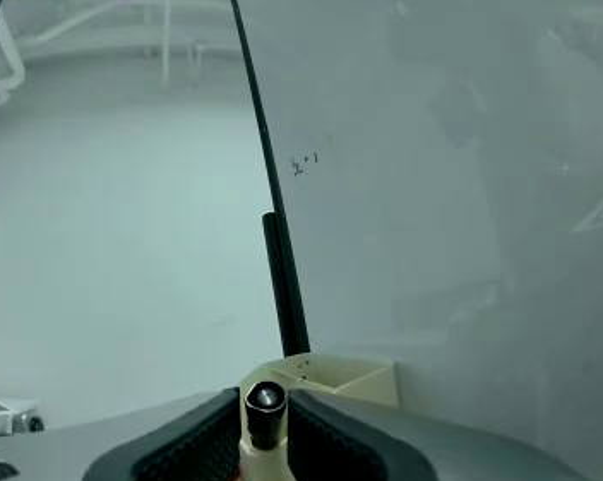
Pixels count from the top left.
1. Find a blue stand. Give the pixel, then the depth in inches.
can't see any blue stand
2. what is distance of the spot at pixel (333, 421) to the camera
A rough figure will do.
3 in
